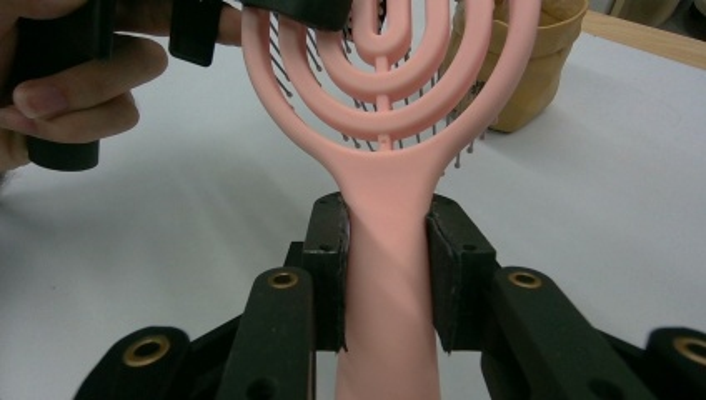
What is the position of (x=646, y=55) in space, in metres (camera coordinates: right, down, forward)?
(0.254, -0.124, 0.310)

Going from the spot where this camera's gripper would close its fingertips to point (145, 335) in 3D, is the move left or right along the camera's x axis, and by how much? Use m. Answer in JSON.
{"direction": "left", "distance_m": 0.043}

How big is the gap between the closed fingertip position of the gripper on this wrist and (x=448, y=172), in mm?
142

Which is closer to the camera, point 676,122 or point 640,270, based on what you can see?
point 640,270

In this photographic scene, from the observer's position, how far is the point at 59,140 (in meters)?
0.17

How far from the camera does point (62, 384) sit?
173 mm

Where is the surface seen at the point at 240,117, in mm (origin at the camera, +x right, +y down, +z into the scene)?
(-94, -69, 305)

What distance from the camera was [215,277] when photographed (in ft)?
0.67

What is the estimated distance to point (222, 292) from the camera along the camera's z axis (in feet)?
0.65

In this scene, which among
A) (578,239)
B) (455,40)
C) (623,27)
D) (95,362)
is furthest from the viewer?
(623,27)

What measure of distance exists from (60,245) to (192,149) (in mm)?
106

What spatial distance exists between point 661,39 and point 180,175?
466mm

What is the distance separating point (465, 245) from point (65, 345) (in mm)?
214

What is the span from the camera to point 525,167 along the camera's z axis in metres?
0.24

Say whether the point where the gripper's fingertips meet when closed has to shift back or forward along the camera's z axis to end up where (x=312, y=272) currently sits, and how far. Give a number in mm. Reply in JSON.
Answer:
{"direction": "back", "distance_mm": 38}

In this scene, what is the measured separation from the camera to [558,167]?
0.23 meters

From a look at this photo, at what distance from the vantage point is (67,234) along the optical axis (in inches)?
9.28

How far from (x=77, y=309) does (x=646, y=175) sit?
0.34m

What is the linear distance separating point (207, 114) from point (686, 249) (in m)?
0.34

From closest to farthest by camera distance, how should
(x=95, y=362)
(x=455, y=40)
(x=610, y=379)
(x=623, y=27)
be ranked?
1. (x=610, y=379)
2. (x=95, y=362)
3. (x=455, y=40)
4. (x=623, y=27)

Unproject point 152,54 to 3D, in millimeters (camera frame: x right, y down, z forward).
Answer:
(-94, -69, 170)

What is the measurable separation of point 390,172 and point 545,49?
0.18m

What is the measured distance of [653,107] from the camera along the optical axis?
10.47 inches

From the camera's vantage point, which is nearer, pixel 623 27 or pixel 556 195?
pixel 556 195

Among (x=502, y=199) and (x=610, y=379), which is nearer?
(x=610, y=379)

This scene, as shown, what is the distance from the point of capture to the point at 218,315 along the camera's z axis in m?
0.19

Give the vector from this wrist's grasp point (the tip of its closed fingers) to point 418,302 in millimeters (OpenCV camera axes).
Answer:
(7, 18, -28)
